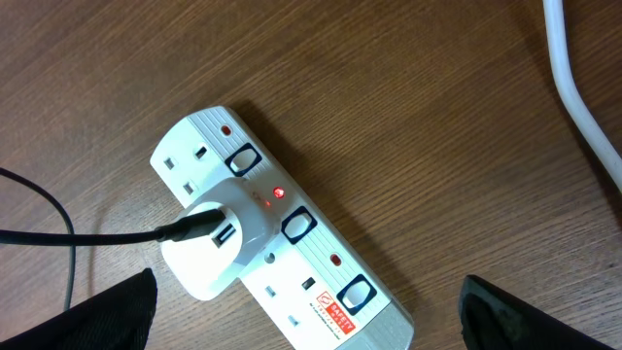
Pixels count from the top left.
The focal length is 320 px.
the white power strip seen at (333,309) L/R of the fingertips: Right
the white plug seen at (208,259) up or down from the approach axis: Down
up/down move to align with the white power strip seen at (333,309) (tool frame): Down: 80 mm
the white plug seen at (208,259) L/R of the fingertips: Left
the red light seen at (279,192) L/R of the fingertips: Left
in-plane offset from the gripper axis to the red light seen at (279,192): Left: 19 mm, then down: 23 mm
